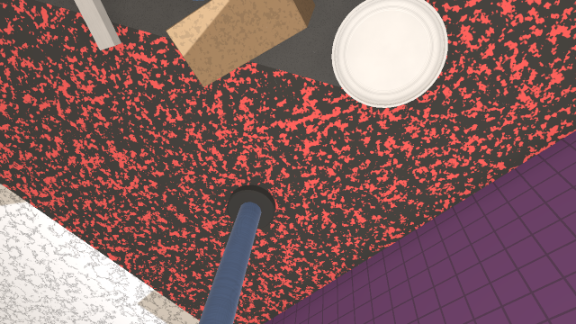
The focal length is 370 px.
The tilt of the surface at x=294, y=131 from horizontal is 0 degrees.
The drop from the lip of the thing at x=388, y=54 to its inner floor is 0.011 meters.
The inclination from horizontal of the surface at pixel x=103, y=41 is 0 degrees.
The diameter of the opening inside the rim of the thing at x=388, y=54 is 0.154 meters.
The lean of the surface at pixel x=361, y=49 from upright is 90 degrees.
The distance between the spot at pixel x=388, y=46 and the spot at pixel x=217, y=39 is 0.282 meters.
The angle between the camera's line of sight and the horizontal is 61 degrees.
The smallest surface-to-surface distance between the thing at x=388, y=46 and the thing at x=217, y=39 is 0.044 meters.
